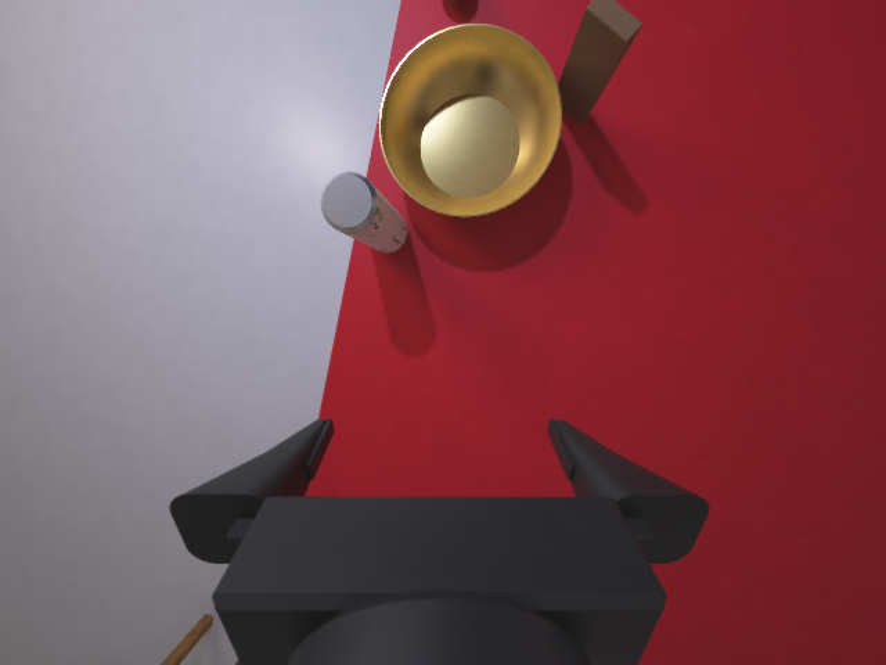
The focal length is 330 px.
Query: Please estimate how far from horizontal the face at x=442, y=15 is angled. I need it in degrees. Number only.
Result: 0
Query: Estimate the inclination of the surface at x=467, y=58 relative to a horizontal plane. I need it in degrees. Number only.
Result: 55
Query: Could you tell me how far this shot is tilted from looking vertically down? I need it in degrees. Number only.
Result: 8
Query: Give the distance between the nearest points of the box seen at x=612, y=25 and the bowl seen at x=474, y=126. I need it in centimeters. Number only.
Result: 1.1
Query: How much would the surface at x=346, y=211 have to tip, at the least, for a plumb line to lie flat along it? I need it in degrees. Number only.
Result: 90
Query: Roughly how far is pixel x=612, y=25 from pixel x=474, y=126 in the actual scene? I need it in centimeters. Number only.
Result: 16.7
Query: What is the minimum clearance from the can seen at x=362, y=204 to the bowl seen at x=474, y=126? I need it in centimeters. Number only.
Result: 2.0
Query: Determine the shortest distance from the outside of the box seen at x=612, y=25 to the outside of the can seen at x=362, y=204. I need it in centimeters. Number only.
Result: 22.0
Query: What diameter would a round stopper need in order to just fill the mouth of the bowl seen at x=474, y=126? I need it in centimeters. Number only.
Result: 18.8
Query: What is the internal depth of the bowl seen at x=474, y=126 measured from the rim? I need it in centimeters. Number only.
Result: 5.5
